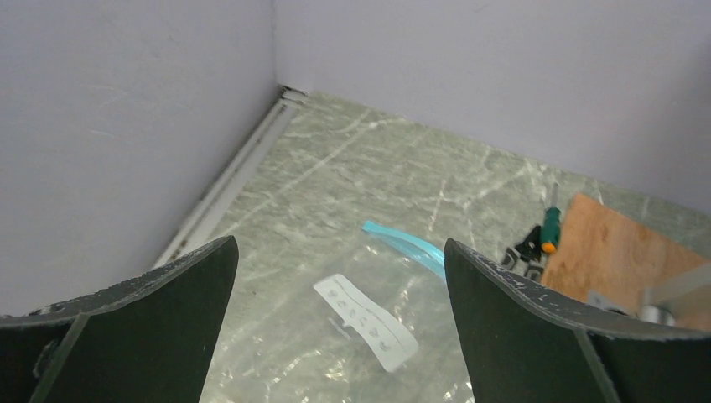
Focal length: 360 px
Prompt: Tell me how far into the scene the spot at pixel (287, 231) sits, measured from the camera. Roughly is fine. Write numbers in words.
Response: Four hundred ninety-seven millimetres

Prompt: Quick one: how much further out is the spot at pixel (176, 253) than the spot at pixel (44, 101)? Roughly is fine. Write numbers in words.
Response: One hundred ninety-five millimetres

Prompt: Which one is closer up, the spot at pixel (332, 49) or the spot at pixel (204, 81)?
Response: The spot at pixel (204, 81)

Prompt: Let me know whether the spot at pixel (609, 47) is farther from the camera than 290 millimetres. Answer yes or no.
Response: Yes

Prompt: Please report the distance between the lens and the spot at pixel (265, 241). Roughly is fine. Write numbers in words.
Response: Four hundred eighty-four millimetres

